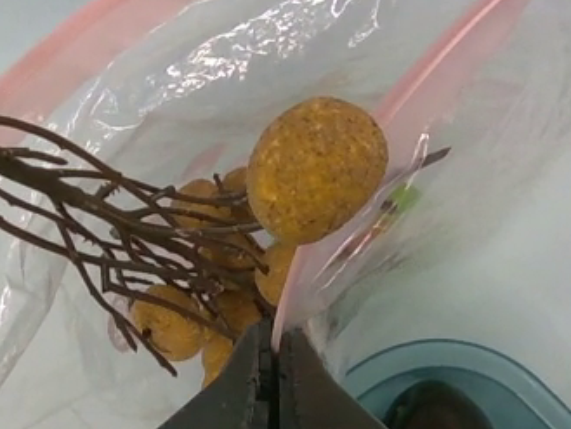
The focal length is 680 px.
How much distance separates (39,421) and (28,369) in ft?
0.112

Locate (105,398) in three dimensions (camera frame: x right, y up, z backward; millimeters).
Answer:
(-116, -117, -424)

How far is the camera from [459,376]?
1.179 feet

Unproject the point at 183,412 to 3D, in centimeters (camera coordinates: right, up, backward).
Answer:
(-1.4, -2.7, -9.2)

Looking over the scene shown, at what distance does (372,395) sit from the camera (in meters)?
0.360

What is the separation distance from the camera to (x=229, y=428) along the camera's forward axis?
0.085 m

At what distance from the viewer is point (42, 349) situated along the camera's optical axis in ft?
1.408

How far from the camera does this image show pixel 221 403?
0.095m

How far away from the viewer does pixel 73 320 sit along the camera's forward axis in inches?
17.04

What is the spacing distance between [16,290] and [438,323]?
0.887 ft

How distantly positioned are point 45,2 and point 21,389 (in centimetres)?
25.9

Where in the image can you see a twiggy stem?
(223,256)

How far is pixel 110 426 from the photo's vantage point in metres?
0.420

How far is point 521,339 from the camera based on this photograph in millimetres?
422

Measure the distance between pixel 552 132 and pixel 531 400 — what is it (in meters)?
0.197
